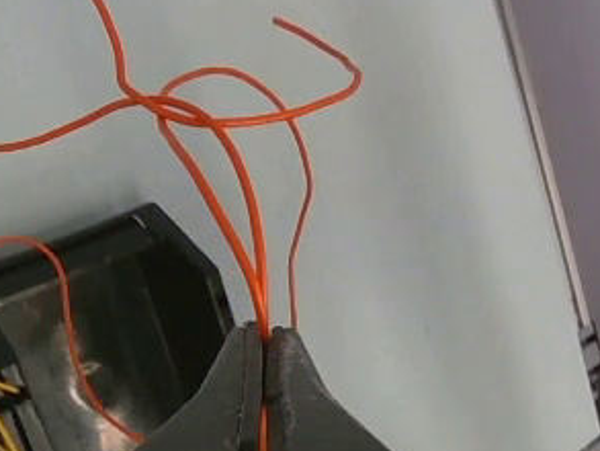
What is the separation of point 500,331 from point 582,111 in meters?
0.210

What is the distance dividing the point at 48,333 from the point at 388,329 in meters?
0.252

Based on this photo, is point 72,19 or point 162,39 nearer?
point 72,19

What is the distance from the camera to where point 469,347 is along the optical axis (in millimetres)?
636

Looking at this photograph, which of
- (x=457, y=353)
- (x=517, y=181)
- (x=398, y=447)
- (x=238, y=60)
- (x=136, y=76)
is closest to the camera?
(x=136, y=76)

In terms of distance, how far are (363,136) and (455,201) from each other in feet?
0.338

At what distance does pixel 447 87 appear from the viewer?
2.063ft

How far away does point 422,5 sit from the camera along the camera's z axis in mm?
617

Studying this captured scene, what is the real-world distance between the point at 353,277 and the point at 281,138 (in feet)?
0.368

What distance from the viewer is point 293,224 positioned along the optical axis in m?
0.542

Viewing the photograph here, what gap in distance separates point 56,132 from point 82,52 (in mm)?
50

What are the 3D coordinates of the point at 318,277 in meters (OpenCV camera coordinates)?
(0.012, 0.036, 0.552)

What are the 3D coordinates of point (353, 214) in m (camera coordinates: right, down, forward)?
(0.037, -0.008, 0.572)

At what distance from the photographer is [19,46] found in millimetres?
440

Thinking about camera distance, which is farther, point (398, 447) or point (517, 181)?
point (517, 181)

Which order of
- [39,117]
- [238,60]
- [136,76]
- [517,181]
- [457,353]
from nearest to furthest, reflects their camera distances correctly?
[39,117]
[136,76]
[238,60]
[457,353]
[517,181]

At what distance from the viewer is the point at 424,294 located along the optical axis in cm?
61.0

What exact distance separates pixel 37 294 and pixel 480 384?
0.365 meters

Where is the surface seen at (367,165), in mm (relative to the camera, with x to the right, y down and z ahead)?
(48, -43, 581)

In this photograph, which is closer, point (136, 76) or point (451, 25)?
point (136, 76)

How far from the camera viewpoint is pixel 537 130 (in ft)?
2.290

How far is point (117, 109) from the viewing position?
469mm

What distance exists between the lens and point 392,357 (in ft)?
1.931
